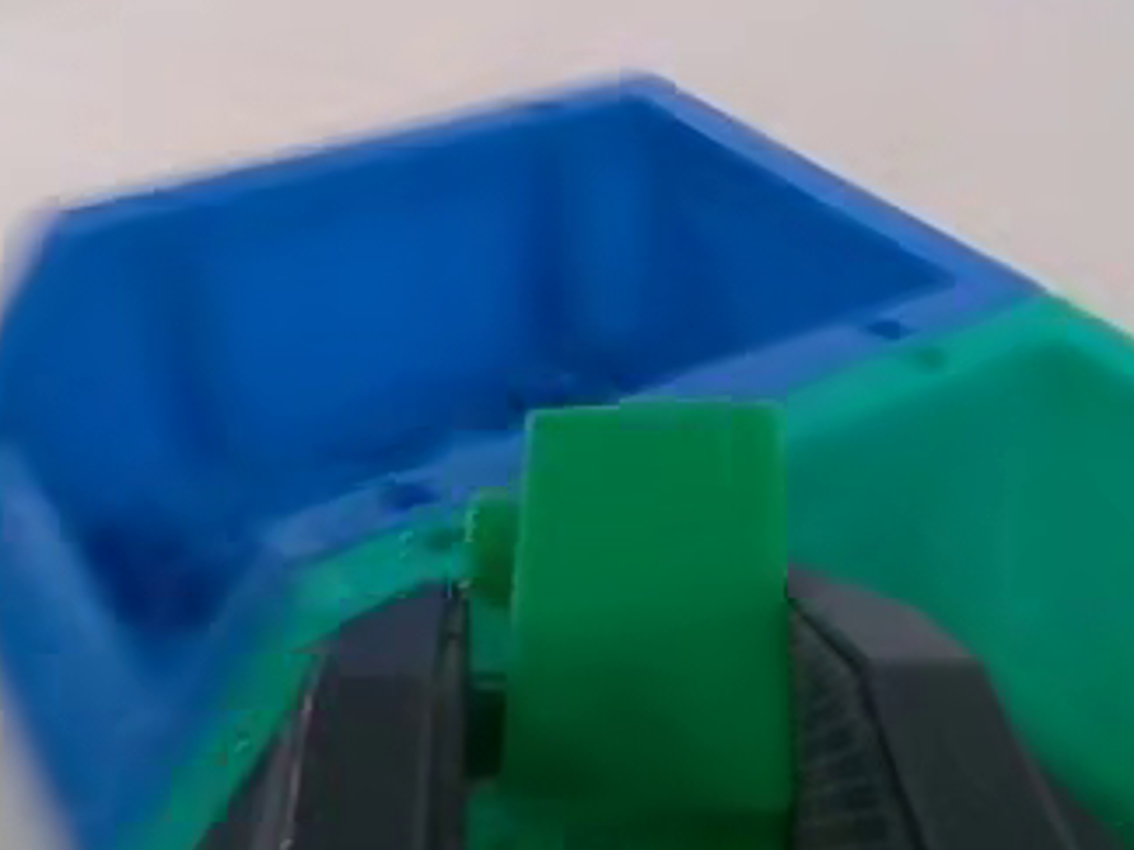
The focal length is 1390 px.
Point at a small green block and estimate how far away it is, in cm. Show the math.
Pixel: (652, 606)
Edges: (647, 404), (647, 813)
Size in pixels = 813 - 404 = 409 px
Physical size ≈ 2.8 cm
Depth = focal length · physical size / size in pixels = 1390 · 2.8 / 409 = 9.5 cm
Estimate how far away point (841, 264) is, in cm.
25.7
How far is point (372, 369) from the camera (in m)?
0.298
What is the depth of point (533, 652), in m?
0.090
